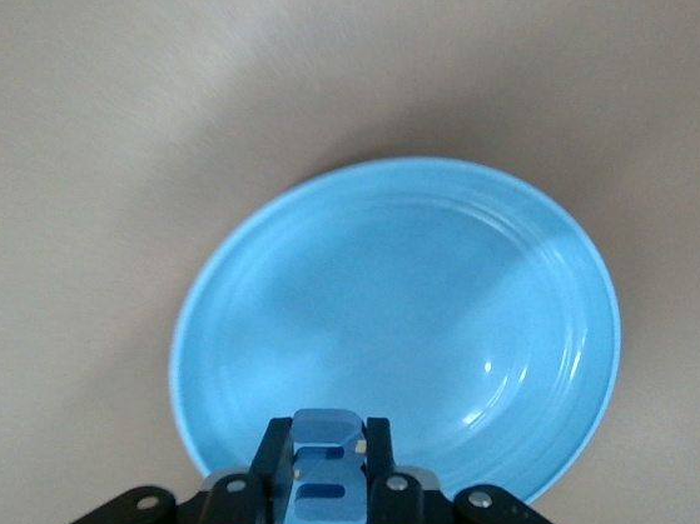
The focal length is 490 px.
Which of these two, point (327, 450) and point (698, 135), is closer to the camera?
point (327, 450)

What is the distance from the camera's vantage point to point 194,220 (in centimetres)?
20.6

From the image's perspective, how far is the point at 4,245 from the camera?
0.666 ft

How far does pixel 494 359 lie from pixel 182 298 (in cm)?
14.8

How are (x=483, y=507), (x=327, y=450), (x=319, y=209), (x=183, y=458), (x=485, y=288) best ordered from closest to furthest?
(x=483, y=507) → (x=327, y=450) → (x=319, y=209) → (x=485, y=288) → (x=183, y=458)

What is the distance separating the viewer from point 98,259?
0.208 metres

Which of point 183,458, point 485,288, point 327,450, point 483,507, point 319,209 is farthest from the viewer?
point 183,458

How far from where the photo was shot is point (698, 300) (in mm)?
240

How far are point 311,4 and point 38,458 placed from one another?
0.799ft

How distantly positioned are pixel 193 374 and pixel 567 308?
0.553 feet

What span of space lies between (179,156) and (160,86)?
2.7cm

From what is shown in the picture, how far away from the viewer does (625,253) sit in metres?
0.228

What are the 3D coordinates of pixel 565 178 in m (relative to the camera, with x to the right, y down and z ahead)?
(0.096, -0.037, 0.214)

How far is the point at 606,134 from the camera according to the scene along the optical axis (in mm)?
209

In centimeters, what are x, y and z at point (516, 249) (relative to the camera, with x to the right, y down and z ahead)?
(7.3, -0.5, 21.0)

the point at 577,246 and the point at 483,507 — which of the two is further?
the point at 577,246

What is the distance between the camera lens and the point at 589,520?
0.282 m

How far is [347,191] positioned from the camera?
19.0 cm

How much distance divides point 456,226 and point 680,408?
0.575 ft

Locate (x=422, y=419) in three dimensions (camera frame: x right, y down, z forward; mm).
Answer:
(36, 78, 239)

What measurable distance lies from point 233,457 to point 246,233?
0.364 ft

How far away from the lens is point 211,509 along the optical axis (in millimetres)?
106

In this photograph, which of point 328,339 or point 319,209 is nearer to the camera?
point 319,209
